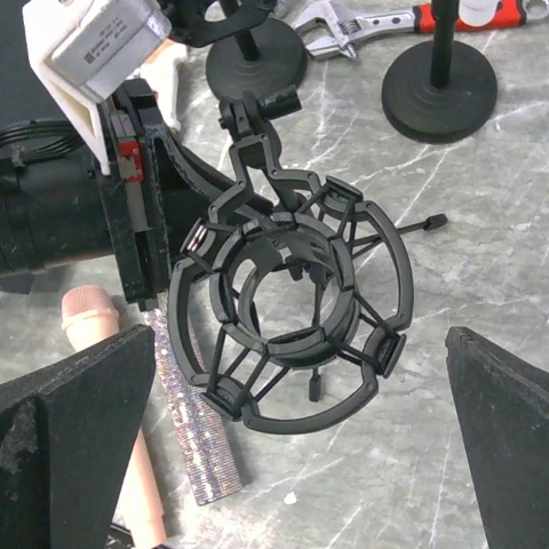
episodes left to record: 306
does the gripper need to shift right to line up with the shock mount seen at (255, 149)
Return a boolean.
False
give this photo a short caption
robot gripper above a microphone shock mount
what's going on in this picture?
a gripper is over a grey marbled surface with a black shock mount in the middle, two microphones on the left, and a wrench and round black stand bases at the top.
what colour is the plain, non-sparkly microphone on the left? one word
pink
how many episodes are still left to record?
306 episodes
